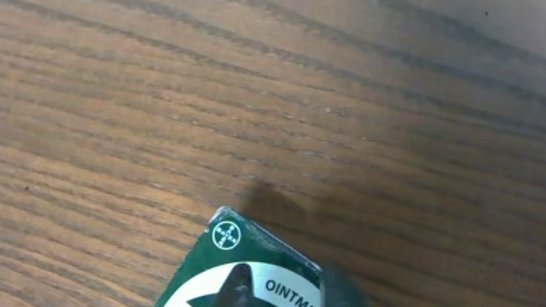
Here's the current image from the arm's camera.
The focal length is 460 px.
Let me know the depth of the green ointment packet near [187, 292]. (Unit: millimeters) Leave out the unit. 119
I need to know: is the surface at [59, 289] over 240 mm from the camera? Nope
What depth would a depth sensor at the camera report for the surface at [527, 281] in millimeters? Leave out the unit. 132
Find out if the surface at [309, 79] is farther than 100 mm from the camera Yep
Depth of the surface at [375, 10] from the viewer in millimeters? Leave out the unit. 170
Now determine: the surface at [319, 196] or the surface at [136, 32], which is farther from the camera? surface at [136, 32]
